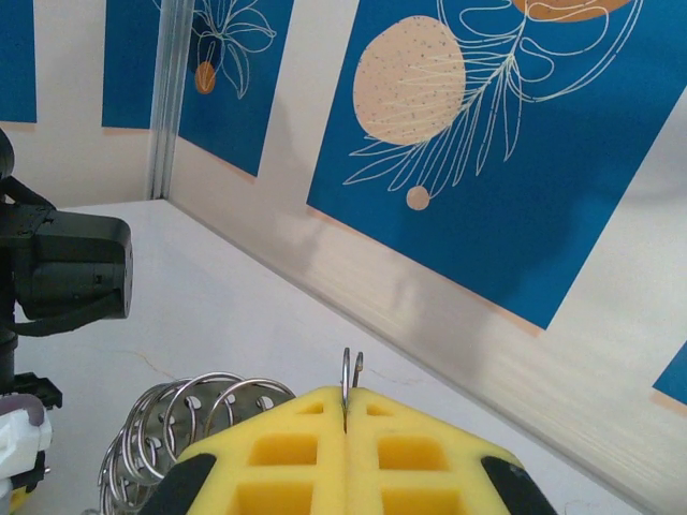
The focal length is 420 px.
**Question:** Does the spot at pixel column 247, row 205 appear deeper in the image than the spot at pixel column 252, row 471?
**Answer:** yes

**Question:** The spot at pixel column 272, row 153 is how far from the spot at pixel column 154, row 186? Give it in m. A rough figure will do.
**Answer:** I get 0.34 meters.

**Question:** If I'm looking through this camera, how far away is the spot at pixel column 40, row 326? Give it in m. A rough figure will do.
**Answer:** 0.26 meters from the camera.

**Question:** What's the distance between the spot at pixel column 47, row 265 and the spot at pixel column 40, row 326? Give it in m. A rough figure will do.
**Answer:** I get 0.04 meters.

**Question:** Which one is closer to the lens, the spot at pixel column 272, row 153 or the spot at pixel column 77, row 432, in this image?
**Answer:** The nearer one is the spot at pixel column 77, row 432.

**Question:** Distance from camera to the spot at pixel column 47, row 265: does it exceed 0.12 meters?
**Answer:** yes

**Question:** Straight-line distance, the spot at pixel column 247, row 205 to the spot at pixel column 77, row 432? Give it in m. A rough figure will do.
**Answer:** Around 0.50 meters.

